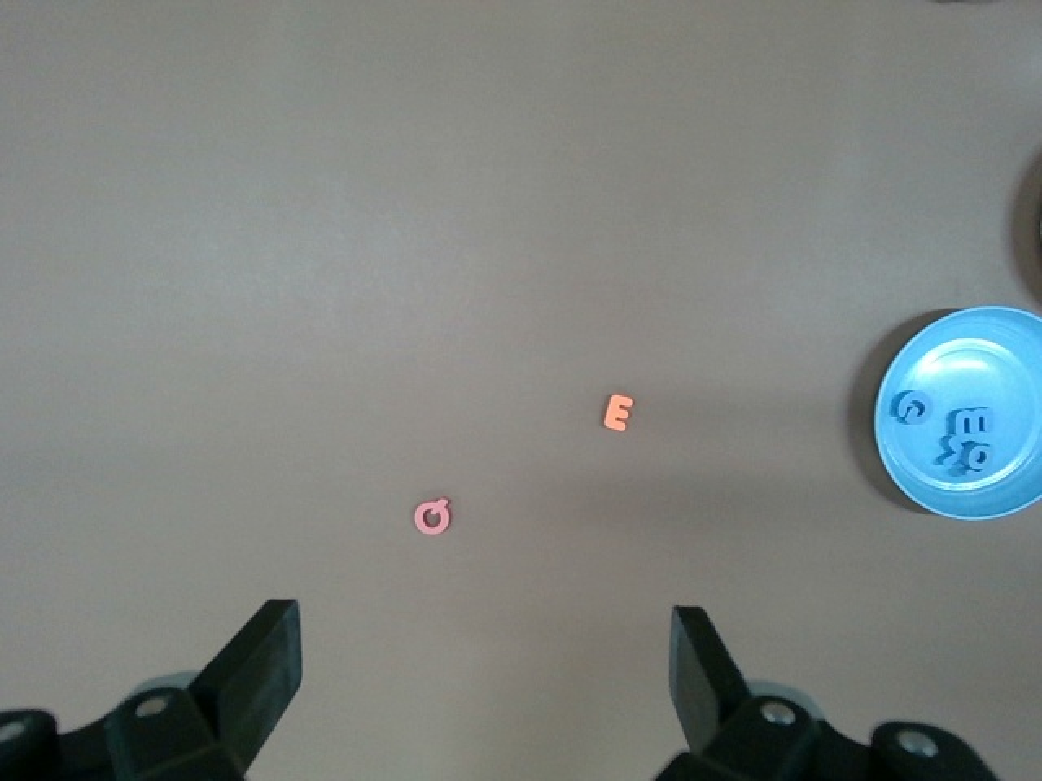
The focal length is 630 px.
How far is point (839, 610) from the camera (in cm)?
62.2
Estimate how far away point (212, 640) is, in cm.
62.2
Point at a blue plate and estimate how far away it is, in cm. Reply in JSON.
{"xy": [961, 394], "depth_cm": 59.2}
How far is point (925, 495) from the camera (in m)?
0.59
